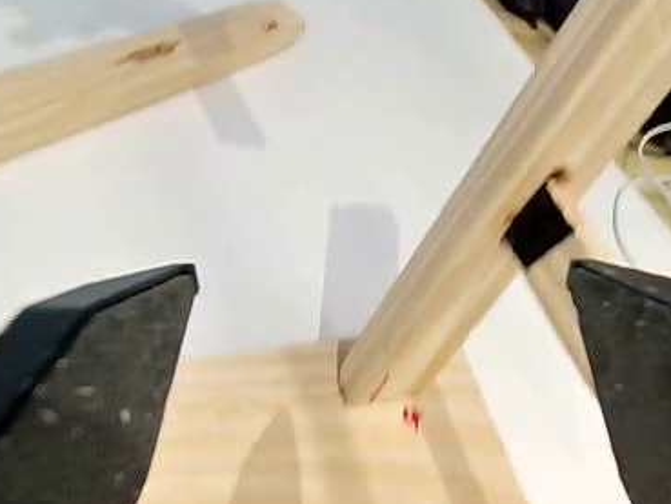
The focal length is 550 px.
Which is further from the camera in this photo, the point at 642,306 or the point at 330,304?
the point at 330,304

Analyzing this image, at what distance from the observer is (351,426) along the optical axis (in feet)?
0.704

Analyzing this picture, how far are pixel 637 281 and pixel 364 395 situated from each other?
0.151 meters

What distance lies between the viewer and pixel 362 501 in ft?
0.654

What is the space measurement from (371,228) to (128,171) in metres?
0.132

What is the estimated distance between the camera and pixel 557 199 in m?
0.158

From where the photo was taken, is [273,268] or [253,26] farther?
[253,26]

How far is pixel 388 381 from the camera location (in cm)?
21.5

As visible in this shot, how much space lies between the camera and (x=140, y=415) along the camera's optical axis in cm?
8.6

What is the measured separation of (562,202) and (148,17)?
0.311 meters

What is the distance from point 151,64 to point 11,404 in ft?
0.936

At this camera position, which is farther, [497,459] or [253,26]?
[253,26]

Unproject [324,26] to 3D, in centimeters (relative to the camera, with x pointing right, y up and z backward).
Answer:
(-0.8, 17.7, -43.2)

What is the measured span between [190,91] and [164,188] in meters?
0.079

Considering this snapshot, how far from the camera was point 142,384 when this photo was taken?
8.6 centimetres

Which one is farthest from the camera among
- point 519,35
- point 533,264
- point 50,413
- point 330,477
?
point 519,35

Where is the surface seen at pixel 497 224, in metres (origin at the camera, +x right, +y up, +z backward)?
(0.050, 0.008, -0.167)

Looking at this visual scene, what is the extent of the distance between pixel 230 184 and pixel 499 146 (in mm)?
179

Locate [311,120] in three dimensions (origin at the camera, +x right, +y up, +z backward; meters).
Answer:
(-0.015, 0.085, -0.359)

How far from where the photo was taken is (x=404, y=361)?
0.207 meters

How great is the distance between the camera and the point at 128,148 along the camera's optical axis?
0.296 metres

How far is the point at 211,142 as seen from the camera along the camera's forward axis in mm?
317

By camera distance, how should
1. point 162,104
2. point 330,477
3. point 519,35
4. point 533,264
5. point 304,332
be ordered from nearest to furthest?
point 533,264 < point 330,477 < point 304,332 < point 162,104 < point 519,35
